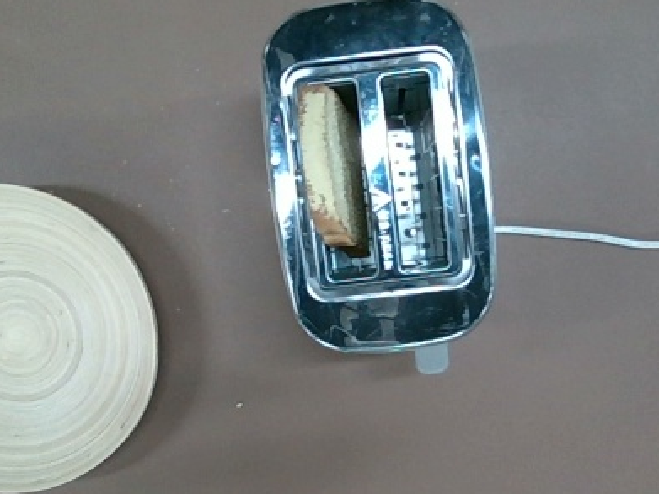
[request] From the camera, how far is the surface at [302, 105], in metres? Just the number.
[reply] 0.438
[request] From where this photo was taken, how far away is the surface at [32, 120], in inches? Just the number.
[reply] 26.8
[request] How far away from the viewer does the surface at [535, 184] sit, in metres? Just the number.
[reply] 0.634
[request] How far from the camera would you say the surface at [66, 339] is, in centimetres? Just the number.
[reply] 66.8
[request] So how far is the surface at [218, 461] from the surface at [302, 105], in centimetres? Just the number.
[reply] 40.2
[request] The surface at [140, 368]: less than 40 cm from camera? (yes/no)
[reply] no
